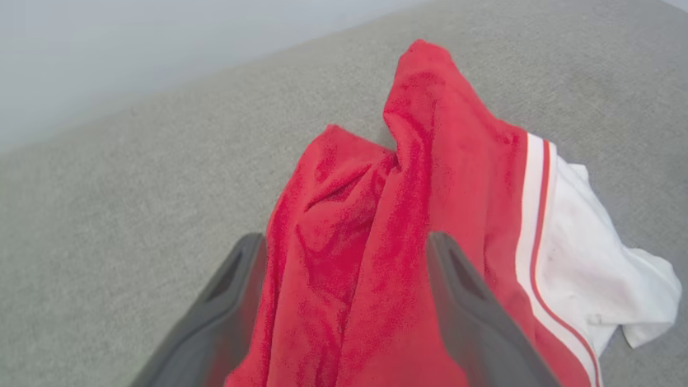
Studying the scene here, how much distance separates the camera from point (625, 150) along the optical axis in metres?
0.308

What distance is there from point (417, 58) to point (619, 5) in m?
0.379

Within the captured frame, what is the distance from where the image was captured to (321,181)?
258mm

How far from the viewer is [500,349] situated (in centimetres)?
6.7

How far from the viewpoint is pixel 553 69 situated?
374 mm

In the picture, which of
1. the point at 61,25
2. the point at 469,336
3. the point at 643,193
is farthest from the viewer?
the point at 61,25

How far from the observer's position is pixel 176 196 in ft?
0.939

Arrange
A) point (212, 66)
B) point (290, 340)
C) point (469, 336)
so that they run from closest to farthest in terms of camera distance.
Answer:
point (469, 336), point (290, 340), point (212, 66)

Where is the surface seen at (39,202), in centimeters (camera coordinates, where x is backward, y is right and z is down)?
(-29.2, -21.8, 0.7)

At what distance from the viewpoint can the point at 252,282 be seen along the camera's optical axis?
3.54 inches

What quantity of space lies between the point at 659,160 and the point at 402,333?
267 millimetres

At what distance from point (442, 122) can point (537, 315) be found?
0.121 m

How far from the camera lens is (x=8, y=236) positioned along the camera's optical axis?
0.896 feet

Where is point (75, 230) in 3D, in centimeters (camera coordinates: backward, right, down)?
(-27.2, -17.9, 2.5)

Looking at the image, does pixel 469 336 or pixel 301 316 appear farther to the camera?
pixel 301 316

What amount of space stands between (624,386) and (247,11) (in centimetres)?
55.5

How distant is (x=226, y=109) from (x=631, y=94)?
14.22 inches

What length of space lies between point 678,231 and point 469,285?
27.6 centimetres

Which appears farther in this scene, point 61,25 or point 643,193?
point 61,25

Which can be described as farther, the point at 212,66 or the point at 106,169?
the point at 212,66

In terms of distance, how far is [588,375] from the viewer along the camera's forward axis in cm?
19.2

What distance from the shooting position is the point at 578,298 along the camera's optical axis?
0.224m

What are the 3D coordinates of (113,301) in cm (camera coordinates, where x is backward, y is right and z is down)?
(-23.6, -13.5, 6.4)
